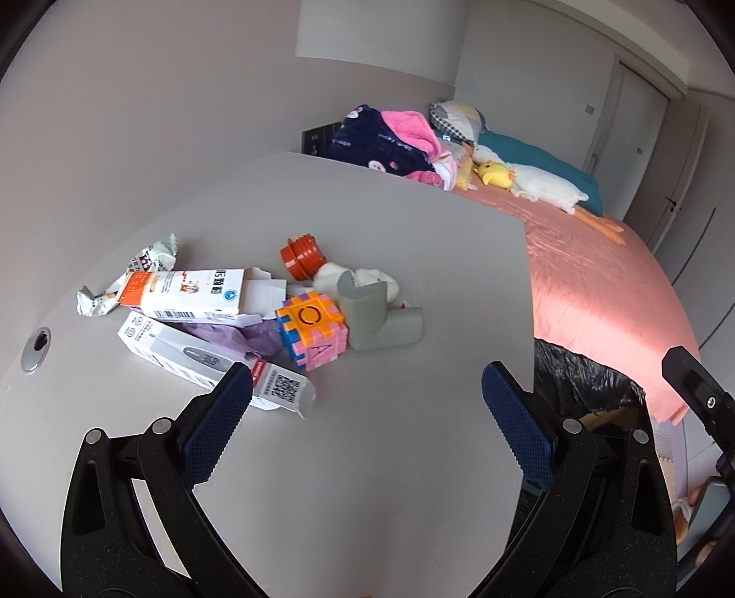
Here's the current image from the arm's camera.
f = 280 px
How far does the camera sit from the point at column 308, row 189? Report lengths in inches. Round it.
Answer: 16 in
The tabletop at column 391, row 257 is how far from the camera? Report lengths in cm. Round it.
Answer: 31 cm
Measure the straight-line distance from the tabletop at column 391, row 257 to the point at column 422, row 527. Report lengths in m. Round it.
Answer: 0.26 m
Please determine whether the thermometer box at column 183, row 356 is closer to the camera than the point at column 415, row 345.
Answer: Yes
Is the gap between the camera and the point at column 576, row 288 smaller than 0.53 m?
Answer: No
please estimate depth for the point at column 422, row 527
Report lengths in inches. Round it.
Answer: 5 in
